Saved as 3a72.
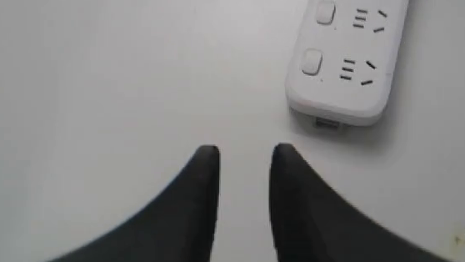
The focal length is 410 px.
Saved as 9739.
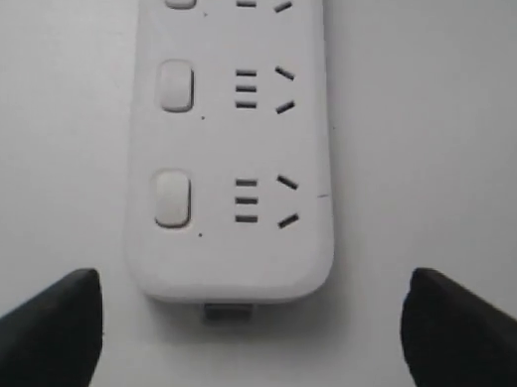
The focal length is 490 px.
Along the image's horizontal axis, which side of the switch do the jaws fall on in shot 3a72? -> Left.
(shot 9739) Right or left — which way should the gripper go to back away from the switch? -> Right.
